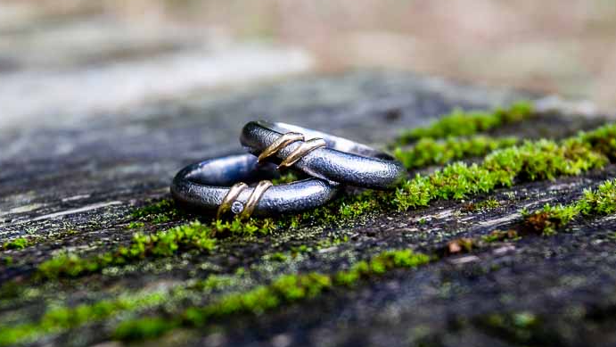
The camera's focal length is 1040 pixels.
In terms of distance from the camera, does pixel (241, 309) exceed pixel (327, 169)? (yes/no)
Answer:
No.
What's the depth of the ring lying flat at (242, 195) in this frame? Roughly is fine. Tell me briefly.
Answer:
The ring lying flat at (242, 195) sits about 136 mm away.
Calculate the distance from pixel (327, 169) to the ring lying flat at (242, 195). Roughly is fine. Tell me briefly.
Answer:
approx 13 mm
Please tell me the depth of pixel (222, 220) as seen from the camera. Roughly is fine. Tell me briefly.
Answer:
The depth is 136 mm.
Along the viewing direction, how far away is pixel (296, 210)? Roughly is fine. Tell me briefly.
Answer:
Its depth is about 139 mm.
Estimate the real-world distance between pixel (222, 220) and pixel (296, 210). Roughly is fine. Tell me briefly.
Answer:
It comes to 10 mm.
